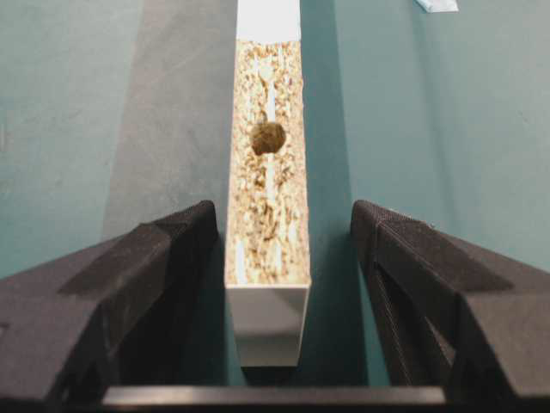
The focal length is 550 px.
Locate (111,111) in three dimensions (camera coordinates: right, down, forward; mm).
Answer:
(-49, -29, 173)

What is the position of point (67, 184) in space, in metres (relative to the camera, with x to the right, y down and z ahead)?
(-0.058, -0.005, 0.161)

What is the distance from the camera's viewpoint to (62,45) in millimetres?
186

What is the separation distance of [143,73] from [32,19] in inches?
1.91

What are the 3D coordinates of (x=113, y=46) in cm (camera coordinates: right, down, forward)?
(-5.2, -5.4, 18.6)

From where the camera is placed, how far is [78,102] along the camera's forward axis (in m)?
0.175

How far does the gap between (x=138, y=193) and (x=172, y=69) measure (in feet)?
0.143

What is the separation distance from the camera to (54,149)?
0.166 metres

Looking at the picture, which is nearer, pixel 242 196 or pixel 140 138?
pixel 242 196

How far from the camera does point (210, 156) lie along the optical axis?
0.541 feet

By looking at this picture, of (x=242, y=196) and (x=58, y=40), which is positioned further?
(x=58, y=40)

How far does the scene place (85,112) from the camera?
17.3 centimetres

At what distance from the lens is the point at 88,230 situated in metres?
0.168

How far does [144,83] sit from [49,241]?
2.31 inches

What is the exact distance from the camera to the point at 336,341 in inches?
5.69

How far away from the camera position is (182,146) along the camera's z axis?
16.7 centimetres

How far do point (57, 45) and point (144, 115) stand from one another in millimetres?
45

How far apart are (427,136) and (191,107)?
0.076 meters

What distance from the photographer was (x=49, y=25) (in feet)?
0.624

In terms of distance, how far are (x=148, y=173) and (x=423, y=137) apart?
8.7cm
